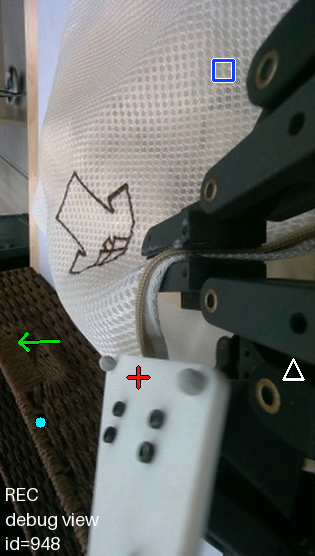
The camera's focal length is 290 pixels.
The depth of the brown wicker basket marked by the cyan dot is 248 millimetres.
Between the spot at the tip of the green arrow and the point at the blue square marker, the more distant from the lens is the spot at the tip of the green arrow.
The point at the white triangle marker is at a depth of 54 millimetres.
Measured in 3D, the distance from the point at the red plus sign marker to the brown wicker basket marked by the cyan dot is 213 millimetres.
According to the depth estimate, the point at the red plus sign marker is 85 millimetres from the camera.
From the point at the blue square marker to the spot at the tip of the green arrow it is 313 millimetres.
